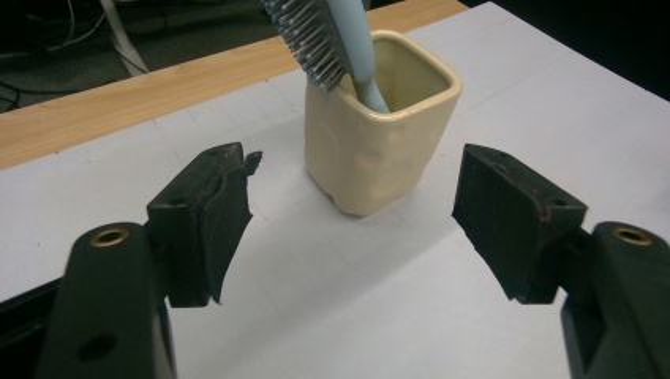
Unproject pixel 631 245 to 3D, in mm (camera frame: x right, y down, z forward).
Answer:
(58, 11, 67)

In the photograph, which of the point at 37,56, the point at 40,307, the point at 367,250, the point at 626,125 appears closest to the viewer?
the point at 40,307

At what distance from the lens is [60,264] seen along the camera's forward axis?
0.753ft

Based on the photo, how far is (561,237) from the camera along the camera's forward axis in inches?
3.01

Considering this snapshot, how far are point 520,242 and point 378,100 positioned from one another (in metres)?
0.16

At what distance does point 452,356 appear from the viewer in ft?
0.73

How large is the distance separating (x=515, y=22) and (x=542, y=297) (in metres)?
0.55

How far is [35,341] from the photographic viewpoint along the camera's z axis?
0.06 metres

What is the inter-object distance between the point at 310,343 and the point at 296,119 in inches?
8.14

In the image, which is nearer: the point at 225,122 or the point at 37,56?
the point at 225,122

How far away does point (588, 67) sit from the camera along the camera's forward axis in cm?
45.3

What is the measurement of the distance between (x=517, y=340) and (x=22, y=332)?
0.851 ft

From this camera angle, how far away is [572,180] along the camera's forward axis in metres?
0.33

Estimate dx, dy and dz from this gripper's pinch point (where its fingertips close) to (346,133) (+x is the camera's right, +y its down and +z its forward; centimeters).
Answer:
(0.2, -3.0, 10.1)

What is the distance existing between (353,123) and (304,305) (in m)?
0.12

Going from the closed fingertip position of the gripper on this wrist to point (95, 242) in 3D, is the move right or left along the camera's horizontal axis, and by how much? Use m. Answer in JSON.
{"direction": "left", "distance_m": 0.054}

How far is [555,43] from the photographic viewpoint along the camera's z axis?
48.1cm

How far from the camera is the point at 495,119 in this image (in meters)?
0.37

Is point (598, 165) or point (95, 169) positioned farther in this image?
point (598, 165)

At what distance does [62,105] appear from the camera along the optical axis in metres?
0.34

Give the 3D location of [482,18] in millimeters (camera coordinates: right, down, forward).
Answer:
(218, -254, 504)

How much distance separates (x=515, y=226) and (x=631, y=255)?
0.02 m

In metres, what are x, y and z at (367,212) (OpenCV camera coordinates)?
(0.025, 0.017, 0.264)

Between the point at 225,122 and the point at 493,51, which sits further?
the point at 493,51

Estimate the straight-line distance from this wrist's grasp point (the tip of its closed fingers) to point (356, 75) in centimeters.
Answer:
9.5

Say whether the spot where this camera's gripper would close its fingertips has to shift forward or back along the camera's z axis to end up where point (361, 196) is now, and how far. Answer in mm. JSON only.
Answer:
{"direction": "forward", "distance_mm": 137}

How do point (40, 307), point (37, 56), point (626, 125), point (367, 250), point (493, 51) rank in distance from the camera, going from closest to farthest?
point (40, 307), point (367, 250), point (626, 125), point (493, 51), point (37, 56)
